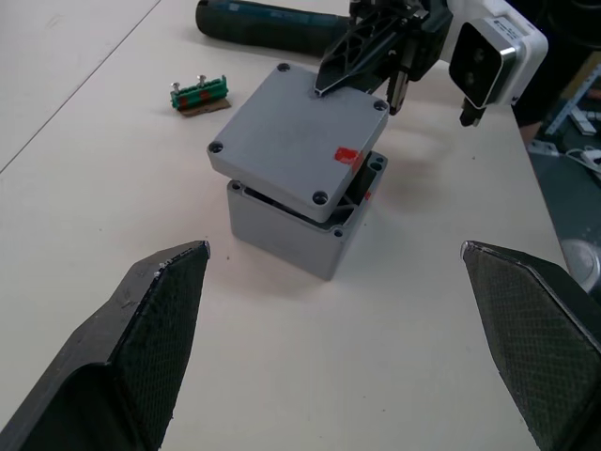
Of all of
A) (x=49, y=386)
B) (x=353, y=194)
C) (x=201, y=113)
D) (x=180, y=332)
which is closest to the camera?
(x=49, y=386)

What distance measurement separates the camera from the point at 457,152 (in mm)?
309

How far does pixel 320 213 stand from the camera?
0.174 meters

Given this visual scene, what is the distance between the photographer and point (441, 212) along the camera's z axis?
263 mm

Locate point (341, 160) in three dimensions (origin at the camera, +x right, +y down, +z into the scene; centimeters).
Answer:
(2.0, -3.1, 18.1)

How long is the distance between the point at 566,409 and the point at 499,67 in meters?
0.204

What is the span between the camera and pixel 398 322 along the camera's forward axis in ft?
0.688

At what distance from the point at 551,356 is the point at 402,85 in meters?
0.226

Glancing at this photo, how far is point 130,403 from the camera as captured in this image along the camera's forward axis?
0.061 m

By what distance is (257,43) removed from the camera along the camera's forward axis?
0.367 metres

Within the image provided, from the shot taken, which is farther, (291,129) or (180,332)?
(291,129)

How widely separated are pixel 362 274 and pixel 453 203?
3.83 inches

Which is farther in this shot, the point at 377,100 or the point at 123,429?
the point at 377,100

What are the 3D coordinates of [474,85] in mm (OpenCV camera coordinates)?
(111, -88, 233)

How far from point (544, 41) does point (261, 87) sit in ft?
0.542

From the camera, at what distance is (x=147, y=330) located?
65mm

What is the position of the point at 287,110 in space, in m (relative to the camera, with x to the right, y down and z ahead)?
(-0.007, -0.061, 0.196)

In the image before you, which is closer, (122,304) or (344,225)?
(122,304)

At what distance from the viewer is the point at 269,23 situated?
1.153 feet

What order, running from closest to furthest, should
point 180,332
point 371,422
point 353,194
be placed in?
point 180,332 → point 371,422 → point 353,194

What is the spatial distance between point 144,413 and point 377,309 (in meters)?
0.167

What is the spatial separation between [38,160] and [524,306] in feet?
0.998

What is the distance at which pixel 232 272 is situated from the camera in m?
0.220
